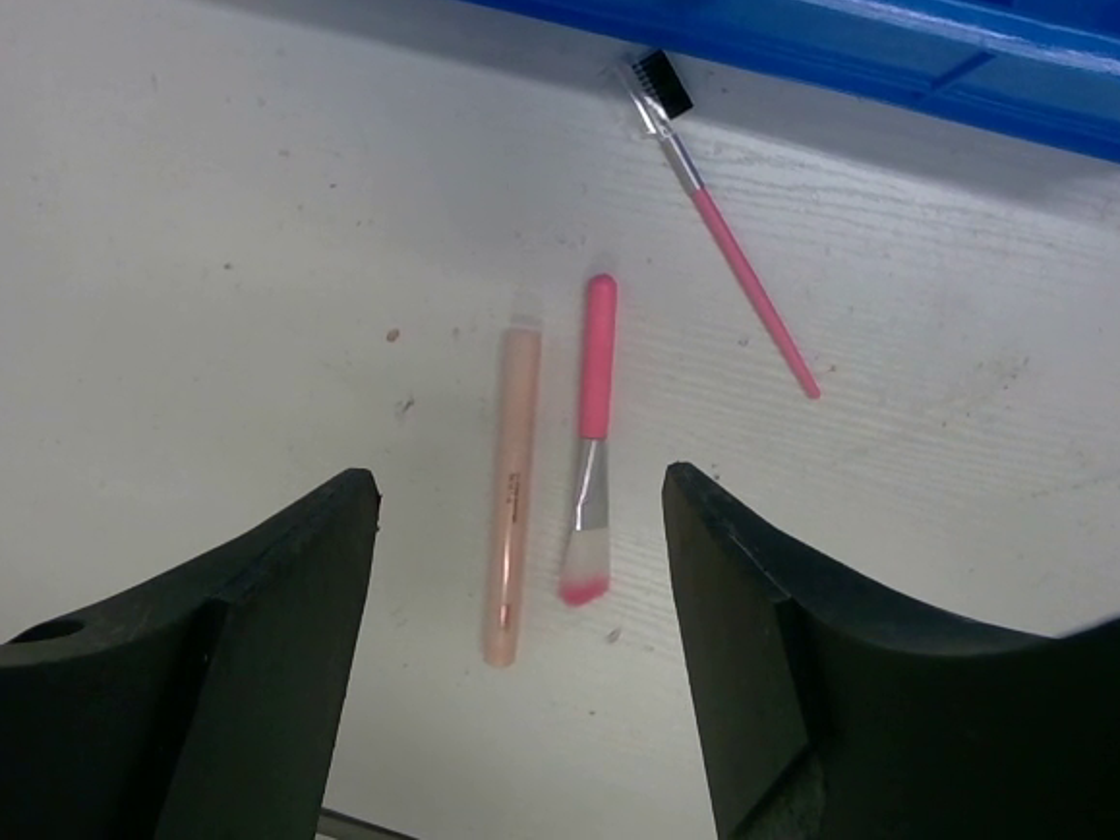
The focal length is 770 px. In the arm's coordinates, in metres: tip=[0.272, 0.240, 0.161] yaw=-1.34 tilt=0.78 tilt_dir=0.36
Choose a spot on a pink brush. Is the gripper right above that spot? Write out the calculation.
Pink brush: pixel (587, 560)
Where the gripper would land: (580, 395)
Offset right in the image ≈ 0.001 m
Offset up in the image ≈ -0.064 m
Image right, in the arm's axes = (cos(yaw), sin(yaw)) = (cos(-1.34), sin(-1.34)) = (0.229, -0.973)
Image up, in the arm's axes = (-sin(yaw), cos(yaw)) = (0.973, 0.229)
Move = offset right × image right + offset up × image up = 0.001 × (0.229, -0.973) + (-0.064) × (0.973, 0.229) = (-0.062, -0.016) m
Target = tip + move = (0.272, 0.240) + (-0.062, -0.016) = (0.210, 0.224) m
Length of the move = √((-0.062)² + (-0.016)²) = 0.064 m
Lined up (within 0.02 m)? 0.064 ≥ 0.02, so no
